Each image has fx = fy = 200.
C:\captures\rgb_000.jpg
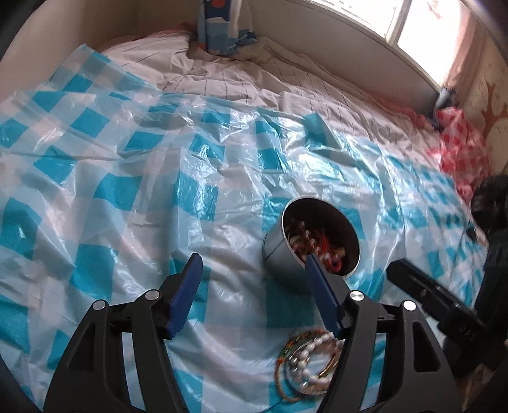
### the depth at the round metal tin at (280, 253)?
Roughly 6.8 inches

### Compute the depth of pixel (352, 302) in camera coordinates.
Roughly 2.7 inches

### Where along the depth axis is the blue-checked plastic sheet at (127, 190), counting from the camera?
Roughly 8.0 inches

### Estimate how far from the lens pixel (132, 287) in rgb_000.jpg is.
Roughly 5.4 inches

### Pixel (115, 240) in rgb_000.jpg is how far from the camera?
Roughly 6.1 inches

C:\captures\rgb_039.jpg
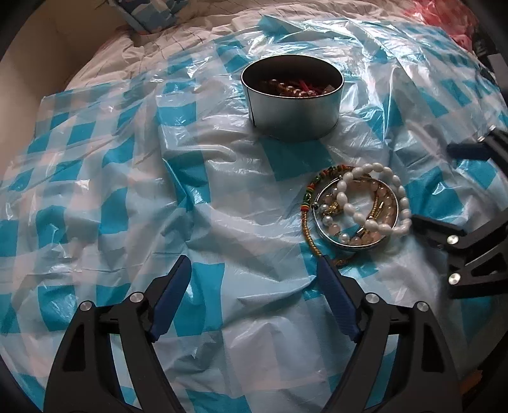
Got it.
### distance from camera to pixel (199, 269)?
Roughly 5.3 inches

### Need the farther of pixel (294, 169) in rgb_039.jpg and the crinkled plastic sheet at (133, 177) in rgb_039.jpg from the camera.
The crinkled plastic sheet at (133, 177) in rgb_039.jpg

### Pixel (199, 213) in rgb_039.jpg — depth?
Roughly 6.1 inches

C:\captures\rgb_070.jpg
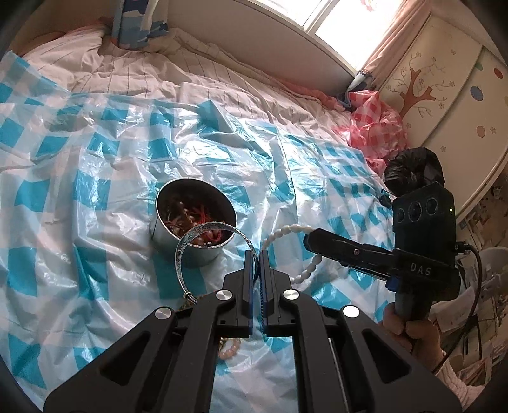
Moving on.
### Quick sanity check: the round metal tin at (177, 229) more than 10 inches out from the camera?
No

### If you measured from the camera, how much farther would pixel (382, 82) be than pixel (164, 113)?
Roughly 31.7 inches

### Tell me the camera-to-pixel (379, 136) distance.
Roughly 37.7 inches

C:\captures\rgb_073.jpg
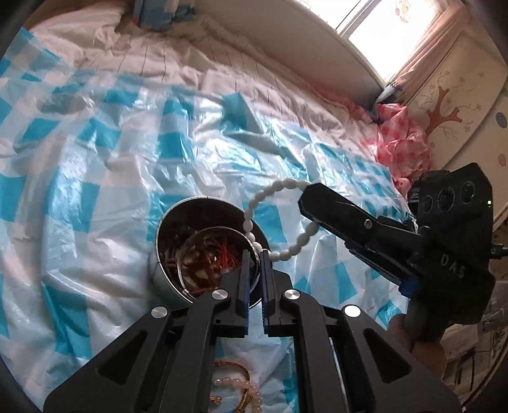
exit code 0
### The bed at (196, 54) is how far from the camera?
Roughly 18.0 inches

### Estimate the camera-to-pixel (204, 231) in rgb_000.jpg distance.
Roughly 7.5 inches

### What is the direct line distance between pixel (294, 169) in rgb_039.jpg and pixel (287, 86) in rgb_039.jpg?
Roughly 3.6 inches

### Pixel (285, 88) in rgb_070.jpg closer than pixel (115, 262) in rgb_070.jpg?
No

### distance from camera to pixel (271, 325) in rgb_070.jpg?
Roughly 2.6 inches

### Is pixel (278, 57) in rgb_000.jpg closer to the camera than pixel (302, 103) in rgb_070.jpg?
Yes

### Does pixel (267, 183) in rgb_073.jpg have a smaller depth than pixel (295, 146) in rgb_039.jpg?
No

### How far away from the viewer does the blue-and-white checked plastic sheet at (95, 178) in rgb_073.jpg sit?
Roughly 5.8 inches

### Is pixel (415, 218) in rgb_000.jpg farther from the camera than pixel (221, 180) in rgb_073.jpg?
Yes

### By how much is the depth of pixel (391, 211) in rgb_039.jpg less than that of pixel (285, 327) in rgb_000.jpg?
1.5 inches

